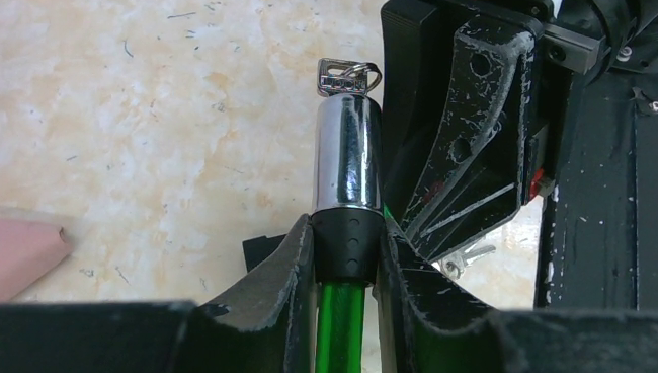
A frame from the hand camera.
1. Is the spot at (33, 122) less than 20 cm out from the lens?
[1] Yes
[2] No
2
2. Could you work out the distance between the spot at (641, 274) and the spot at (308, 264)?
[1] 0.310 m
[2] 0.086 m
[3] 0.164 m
1
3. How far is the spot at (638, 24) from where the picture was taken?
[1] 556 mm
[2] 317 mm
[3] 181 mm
3
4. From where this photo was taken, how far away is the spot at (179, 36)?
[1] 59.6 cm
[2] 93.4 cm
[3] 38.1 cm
3
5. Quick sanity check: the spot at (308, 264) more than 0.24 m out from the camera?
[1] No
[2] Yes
1
